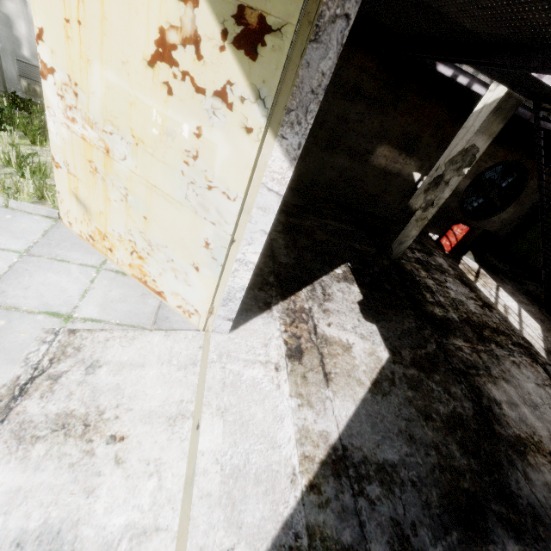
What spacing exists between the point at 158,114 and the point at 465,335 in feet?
22.1

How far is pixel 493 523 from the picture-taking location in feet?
10.2

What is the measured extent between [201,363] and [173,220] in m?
1.69

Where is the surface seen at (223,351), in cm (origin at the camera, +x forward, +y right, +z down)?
(353, -67, 98)

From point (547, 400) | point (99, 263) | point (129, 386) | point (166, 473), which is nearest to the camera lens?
point (166, 473)

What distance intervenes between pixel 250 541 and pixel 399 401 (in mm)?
2610

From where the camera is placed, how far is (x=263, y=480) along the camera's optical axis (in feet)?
8.64

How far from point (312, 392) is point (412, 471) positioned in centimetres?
141

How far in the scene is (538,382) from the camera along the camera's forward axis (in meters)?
5.53

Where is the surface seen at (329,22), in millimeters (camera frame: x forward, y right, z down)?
(1771, 346, -1624)

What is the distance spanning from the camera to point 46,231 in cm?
452

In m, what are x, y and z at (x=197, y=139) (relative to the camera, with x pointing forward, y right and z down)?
(2.42, -0.68, -1.20)

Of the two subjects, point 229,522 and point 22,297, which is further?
point 22,297

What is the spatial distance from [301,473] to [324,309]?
8.45 ft

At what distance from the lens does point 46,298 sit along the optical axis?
12.0 feet

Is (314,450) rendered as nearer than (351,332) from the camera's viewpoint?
Yes

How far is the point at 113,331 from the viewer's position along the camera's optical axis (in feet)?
11.4

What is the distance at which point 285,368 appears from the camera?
3.67 metres

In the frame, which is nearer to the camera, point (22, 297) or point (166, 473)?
point (166, 473)

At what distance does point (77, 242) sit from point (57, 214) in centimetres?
71

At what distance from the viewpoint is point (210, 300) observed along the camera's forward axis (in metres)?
3.26

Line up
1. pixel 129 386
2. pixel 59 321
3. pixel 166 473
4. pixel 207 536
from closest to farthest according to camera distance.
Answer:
pixel 207 536 → pixel 166 473 → pixel 129 386 → pixel 59 321

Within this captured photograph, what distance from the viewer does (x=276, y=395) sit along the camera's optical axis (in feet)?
10.9
